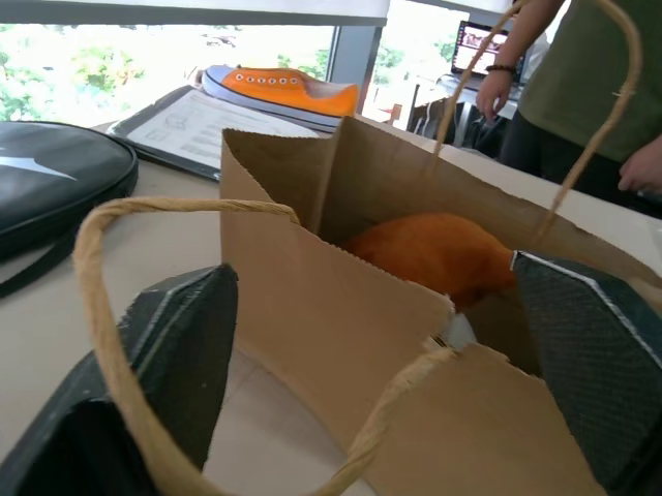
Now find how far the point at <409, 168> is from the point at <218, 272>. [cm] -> It's about 20.6cm.
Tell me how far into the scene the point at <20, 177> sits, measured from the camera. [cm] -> About 35.4cm from the camera.
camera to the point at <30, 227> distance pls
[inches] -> 12.7in.
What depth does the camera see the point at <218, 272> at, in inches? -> Close to 3.3in.
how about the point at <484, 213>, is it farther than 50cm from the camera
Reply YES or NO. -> NO
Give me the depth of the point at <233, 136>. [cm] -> Close to 20.6cm.
